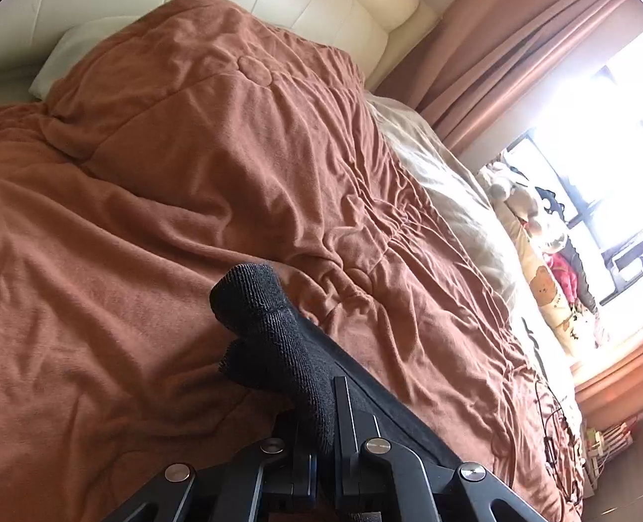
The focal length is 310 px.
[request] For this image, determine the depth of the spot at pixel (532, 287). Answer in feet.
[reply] 4.2 feet
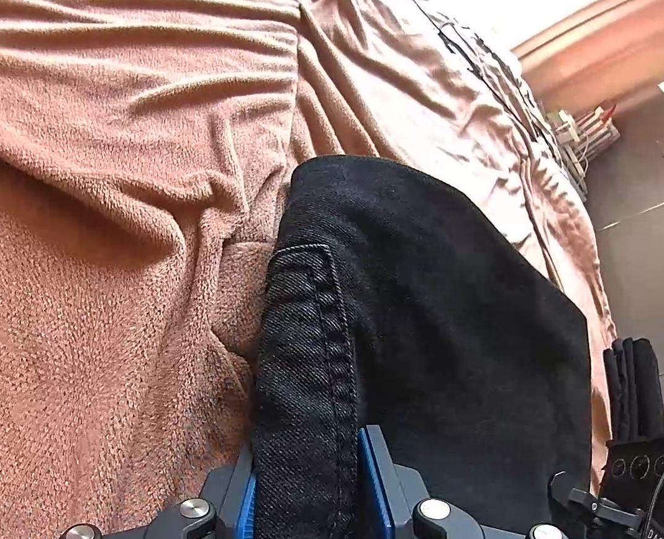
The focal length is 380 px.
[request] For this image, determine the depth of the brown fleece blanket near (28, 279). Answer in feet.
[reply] 0.3 feet
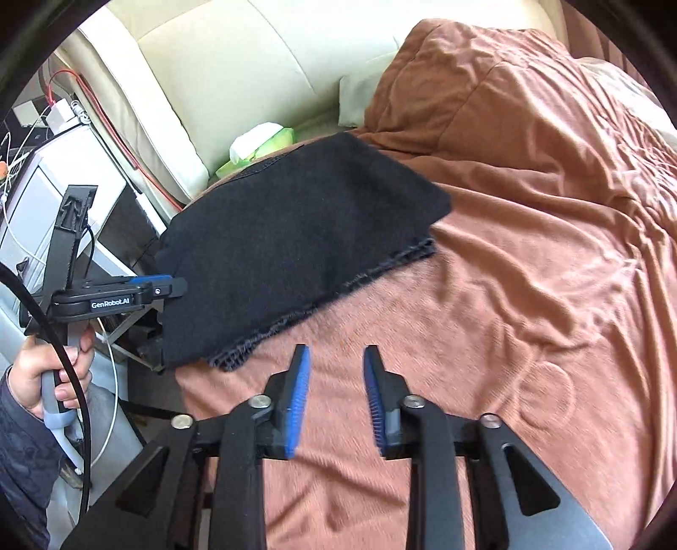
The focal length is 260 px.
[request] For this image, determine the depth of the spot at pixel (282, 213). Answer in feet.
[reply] 0.9 feet
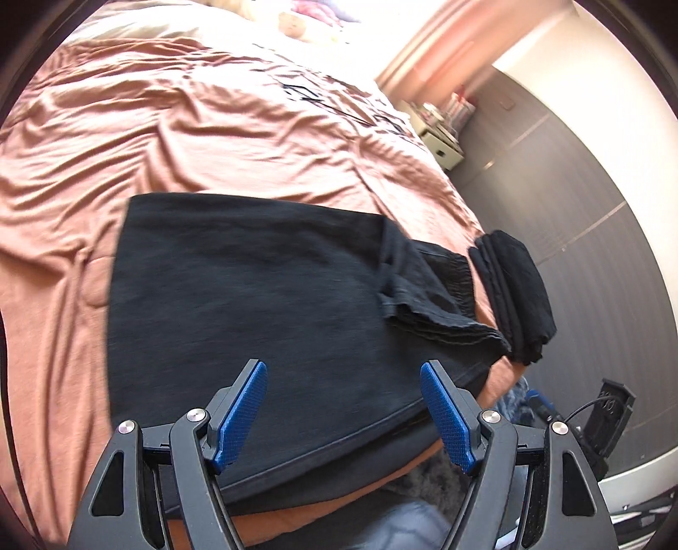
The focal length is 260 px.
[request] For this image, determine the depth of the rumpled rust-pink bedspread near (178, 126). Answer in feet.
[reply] 0.9 feet
